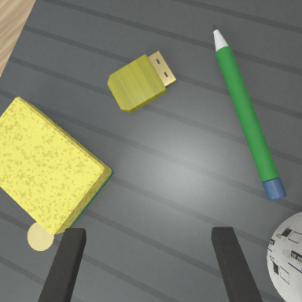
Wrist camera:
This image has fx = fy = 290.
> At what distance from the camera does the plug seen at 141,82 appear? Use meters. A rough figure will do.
0.25 meters
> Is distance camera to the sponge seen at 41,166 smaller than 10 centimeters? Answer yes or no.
no
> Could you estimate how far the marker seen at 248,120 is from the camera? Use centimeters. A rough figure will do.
22 centimeters
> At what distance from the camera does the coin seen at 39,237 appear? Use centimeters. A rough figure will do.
24 centimeters
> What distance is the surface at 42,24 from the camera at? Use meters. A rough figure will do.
0.28 meters
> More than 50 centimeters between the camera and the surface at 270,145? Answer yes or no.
no
